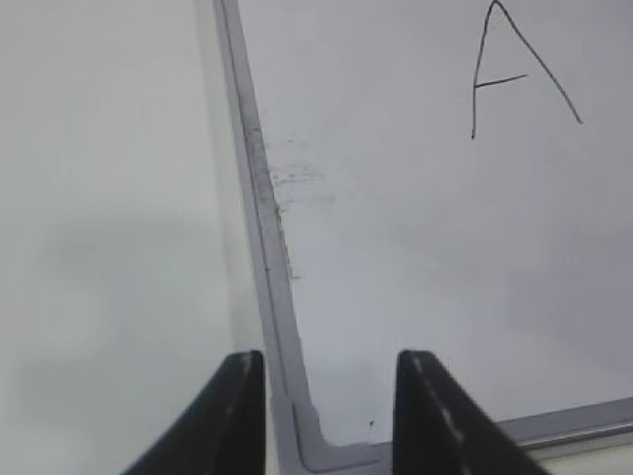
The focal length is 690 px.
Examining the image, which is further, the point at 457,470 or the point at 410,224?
the point at 410,224

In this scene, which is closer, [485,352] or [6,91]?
[485,352]

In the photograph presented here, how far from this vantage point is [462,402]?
3.88 inches

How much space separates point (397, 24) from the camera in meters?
0.495

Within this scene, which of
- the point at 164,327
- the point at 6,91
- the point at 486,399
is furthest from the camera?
the point at 6,91

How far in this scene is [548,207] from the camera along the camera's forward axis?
1.280ft

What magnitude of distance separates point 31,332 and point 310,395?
14.8 centimetres

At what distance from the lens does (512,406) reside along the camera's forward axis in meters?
0.322

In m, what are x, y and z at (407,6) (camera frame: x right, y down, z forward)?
(0.067, -0.170, 0.507)

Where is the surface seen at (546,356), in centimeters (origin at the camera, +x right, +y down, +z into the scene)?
(11.0, 5.7, 33.5)

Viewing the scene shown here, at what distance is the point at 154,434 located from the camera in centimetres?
32.3

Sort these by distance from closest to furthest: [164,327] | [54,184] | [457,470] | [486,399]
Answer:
[457,470] < [486,399] < [164,327] < [54,184]

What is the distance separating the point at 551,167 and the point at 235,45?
0.758ft

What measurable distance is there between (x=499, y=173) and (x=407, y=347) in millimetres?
128

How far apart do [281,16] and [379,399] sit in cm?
30.3

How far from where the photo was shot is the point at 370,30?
19.38 inches

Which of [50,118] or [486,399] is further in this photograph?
[50,118]

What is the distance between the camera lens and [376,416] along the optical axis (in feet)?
1.054

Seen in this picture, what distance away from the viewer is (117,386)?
0.338m

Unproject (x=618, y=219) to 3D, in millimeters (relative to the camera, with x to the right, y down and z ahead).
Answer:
(165, -10, 383)

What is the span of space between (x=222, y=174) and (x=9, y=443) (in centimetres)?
18.3

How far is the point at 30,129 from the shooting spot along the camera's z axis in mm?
449

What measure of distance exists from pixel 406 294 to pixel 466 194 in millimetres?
78
